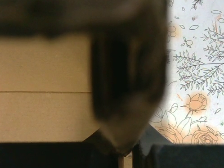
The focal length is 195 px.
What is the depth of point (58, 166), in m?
0.031
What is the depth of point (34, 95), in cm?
19.6
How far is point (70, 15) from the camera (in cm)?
21.1
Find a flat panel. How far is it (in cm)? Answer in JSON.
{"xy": [14, 84], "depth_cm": 19.7}
